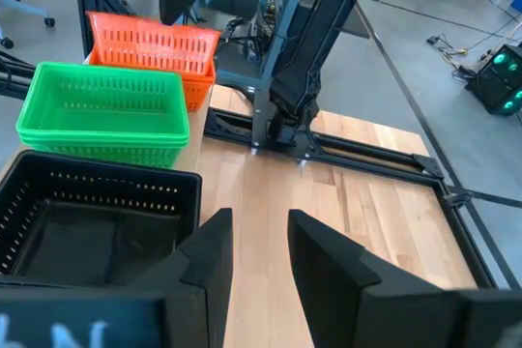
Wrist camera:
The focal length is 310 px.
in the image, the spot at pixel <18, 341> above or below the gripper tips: below
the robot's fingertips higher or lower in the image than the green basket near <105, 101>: lower
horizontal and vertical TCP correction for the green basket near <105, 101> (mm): 165 to the left and 5 up
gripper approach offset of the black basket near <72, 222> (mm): 156
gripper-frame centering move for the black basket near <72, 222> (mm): 161 to the left and 89 down
